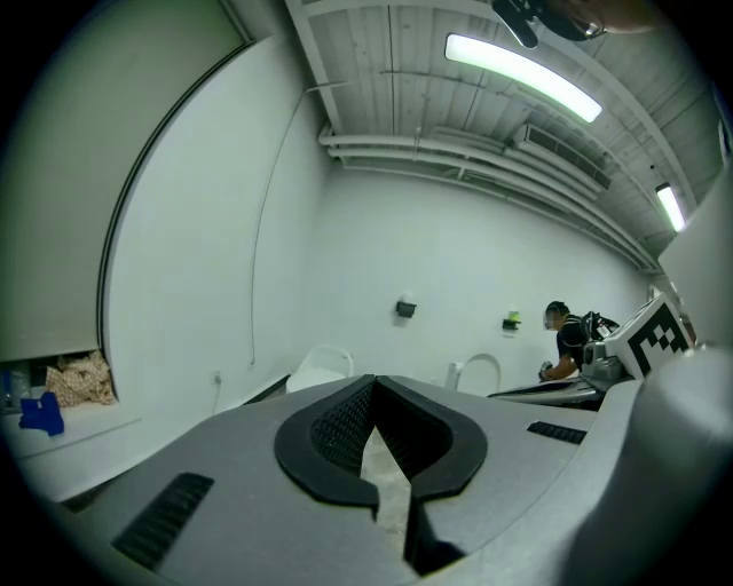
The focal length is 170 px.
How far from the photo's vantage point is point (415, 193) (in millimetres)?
1652

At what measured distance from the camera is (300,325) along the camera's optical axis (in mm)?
1703

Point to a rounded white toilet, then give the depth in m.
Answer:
(318,367), 1.270 m

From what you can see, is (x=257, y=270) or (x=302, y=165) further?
(x=302, y=165)

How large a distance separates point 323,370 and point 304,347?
541 millimetres

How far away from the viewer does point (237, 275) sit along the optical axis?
0.898 metres

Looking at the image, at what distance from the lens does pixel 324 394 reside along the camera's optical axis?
81mm

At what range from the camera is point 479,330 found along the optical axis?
1.513 meters

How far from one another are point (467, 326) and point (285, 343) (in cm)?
178.4

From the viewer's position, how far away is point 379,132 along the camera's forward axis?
1440 millimetres

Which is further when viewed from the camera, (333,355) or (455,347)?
(455,347)

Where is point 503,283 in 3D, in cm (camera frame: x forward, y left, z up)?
(150.7, -134.5, 7.7)

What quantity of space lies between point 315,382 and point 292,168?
1628mm

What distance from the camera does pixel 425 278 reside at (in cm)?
159.8

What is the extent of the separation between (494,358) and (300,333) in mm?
1759

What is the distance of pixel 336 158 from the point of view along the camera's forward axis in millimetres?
1769

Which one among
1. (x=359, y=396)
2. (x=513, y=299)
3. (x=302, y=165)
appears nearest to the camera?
(x=359, y=396)

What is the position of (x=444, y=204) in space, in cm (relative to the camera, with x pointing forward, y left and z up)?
(161.3, -77.2, 90.2)
